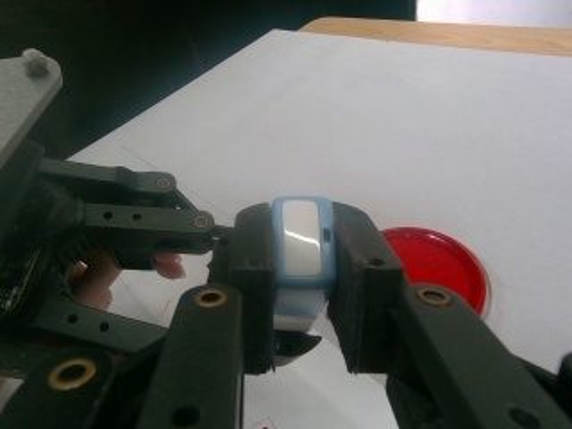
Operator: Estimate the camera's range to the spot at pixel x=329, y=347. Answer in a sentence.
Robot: It's 21.0 cm away.
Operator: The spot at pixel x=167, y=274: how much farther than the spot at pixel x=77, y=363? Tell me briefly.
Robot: 11.5 cm more distance.
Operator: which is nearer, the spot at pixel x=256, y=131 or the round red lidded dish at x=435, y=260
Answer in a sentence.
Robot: The round red lidded dish at x=435, y=260 is in front.
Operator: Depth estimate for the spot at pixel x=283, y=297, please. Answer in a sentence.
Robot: The depth is 8.7 cm.
